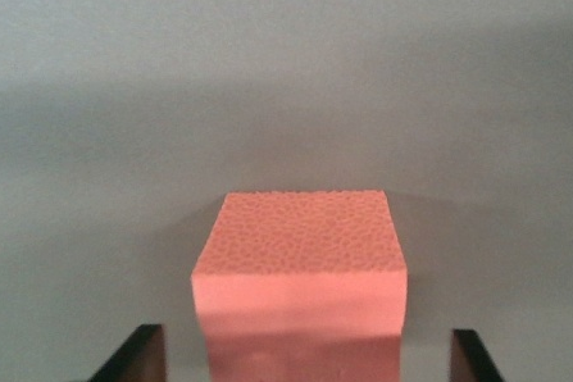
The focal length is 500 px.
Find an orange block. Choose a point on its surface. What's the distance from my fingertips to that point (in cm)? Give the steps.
Where the fingertips would meet: pixel (308, 356), depth ≈ 16.4 cm
Orange block: pixel (300, 310), depth ≈ 13.6 cm
Ahead = object depth - fingertip depth = 13.6 - 16.4 = -2.8 cm
Right of the fingertips ≈ 0.0 cm
Down from the fingertips ≈ -2.3 cm
Distance = sqrt(ahead^2 + right^2 + down^2) = sqrt((-2.8)^2 + 0.0^2 + (-2.3)^2) = 3.6 cm
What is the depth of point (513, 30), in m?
0.17
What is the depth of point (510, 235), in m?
0.19
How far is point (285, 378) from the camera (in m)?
0.14
